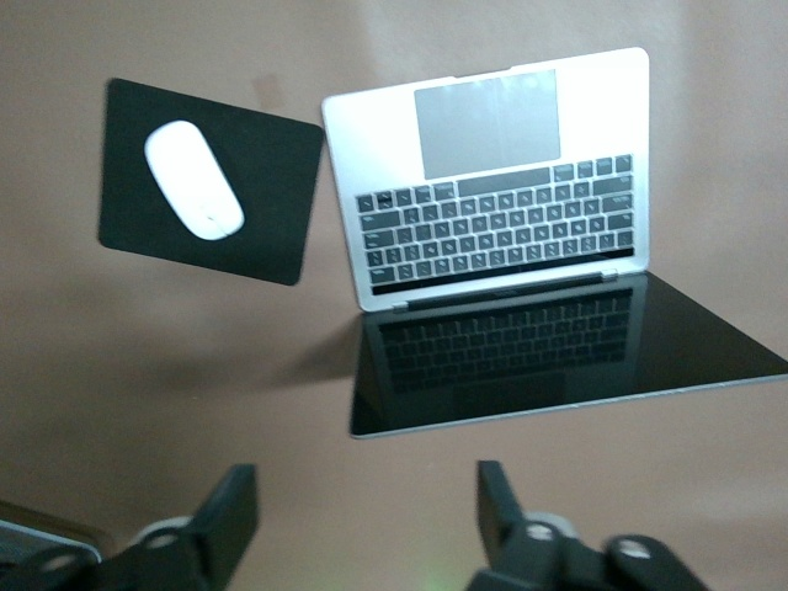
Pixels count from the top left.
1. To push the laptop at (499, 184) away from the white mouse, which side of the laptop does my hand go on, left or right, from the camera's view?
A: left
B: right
A: left
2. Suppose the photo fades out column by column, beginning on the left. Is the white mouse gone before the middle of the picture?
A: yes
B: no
A: yes
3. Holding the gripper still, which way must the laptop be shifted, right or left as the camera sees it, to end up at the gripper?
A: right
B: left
B: left
